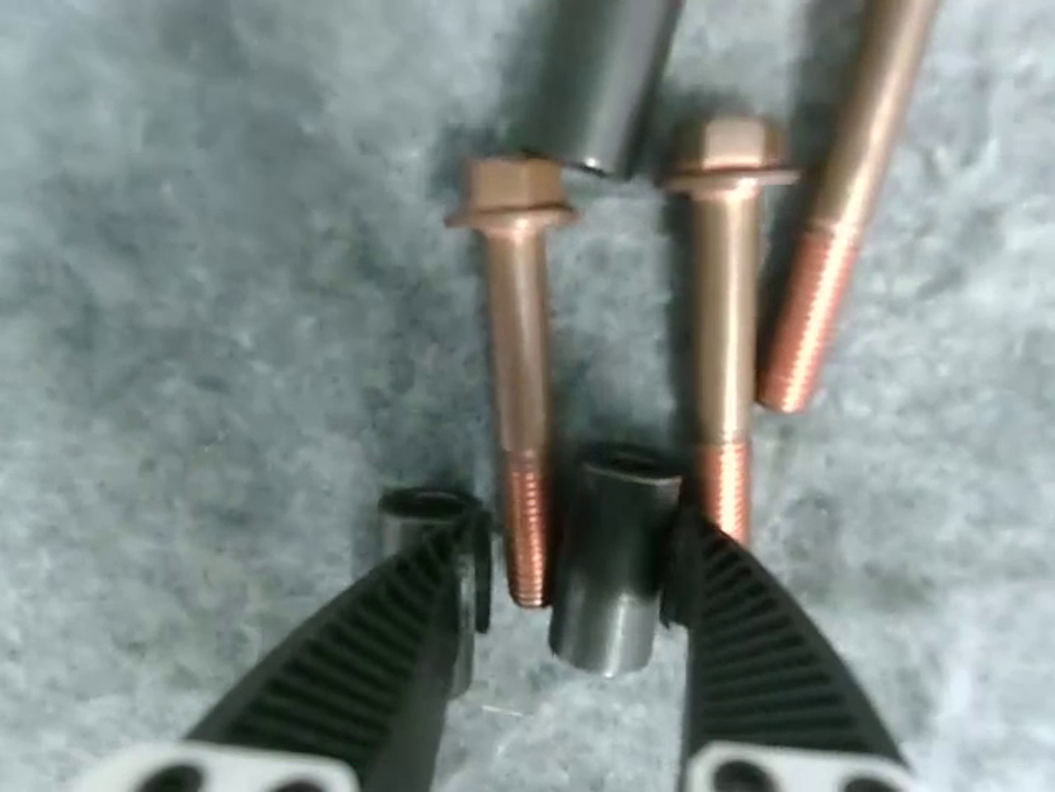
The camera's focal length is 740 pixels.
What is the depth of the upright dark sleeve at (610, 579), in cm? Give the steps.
Physical size: about 3.7 cm
Opposite edges: (597, 674), (629, 445)
Apparent size = sqrt((629 - 597)^2 + (674 - 445)^2) = 231 px
Depth = focal length * physical size / apparent size = 740 * 3.7 / 231 = 11.9 cm
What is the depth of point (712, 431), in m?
0.114
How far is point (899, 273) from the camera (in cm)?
11.3
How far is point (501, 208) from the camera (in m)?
0.107
